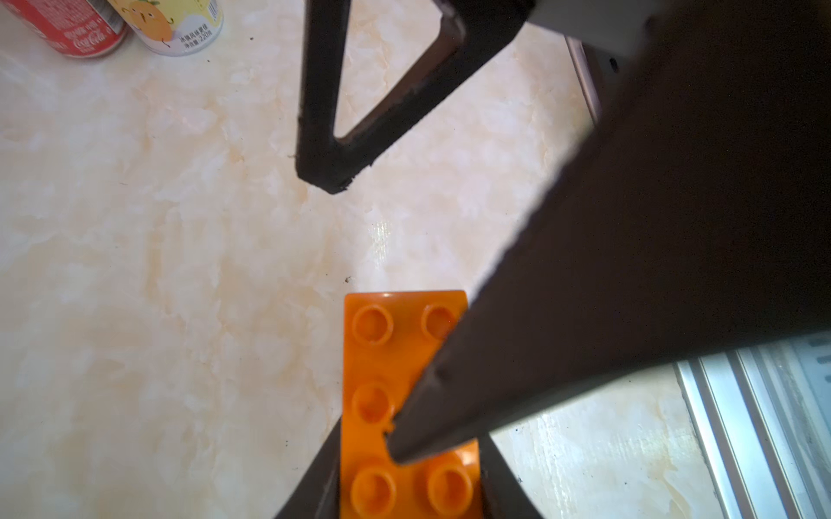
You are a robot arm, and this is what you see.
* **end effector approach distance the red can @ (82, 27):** 222 millimetres
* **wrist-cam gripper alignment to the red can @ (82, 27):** left: 262 millimetres, up: 135 millimetres
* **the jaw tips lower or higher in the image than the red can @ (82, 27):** lower
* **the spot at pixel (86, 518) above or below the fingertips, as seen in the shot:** below
